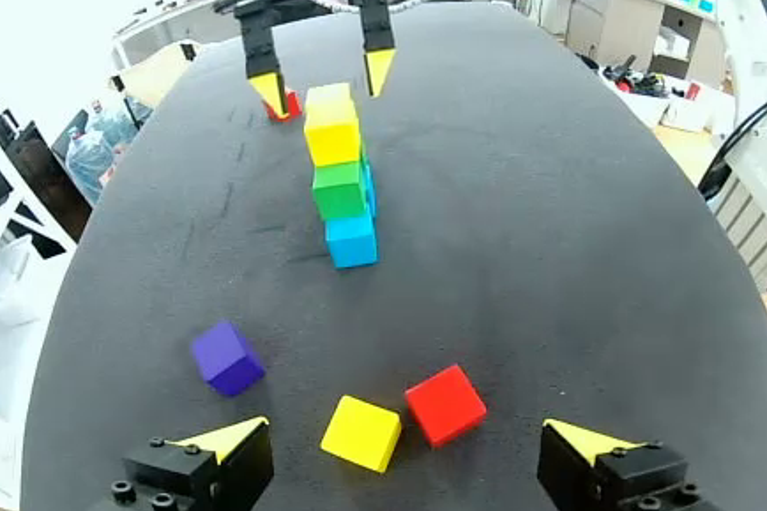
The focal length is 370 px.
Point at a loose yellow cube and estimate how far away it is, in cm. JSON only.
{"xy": [361, 432], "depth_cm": 17.2}
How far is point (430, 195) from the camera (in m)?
0.293
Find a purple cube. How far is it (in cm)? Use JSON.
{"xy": [227, 359], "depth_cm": 19.6}
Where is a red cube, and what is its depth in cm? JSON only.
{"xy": [444, 404], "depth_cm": 17.8}
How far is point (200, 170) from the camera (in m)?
0.344
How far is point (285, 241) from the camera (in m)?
0.277
